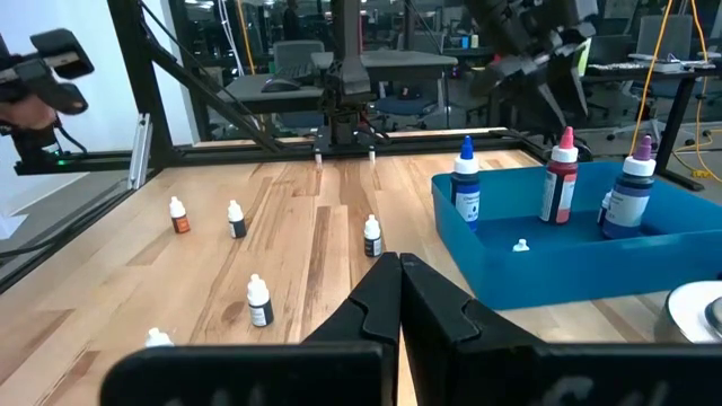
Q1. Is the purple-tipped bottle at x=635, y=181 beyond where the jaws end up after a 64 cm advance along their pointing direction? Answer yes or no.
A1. No.

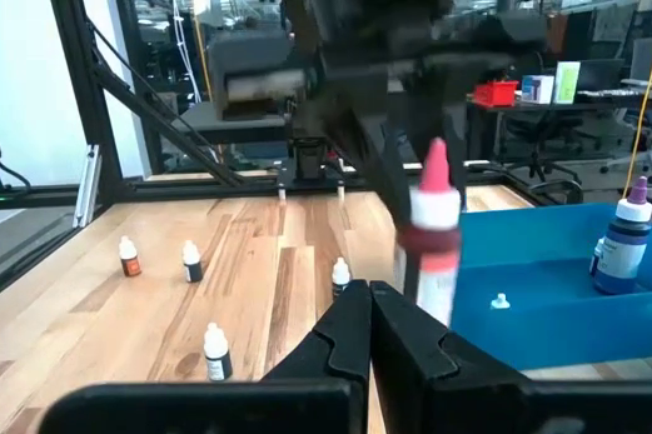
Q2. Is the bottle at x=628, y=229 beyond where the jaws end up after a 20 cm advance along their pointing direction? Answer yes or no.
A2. Yes.

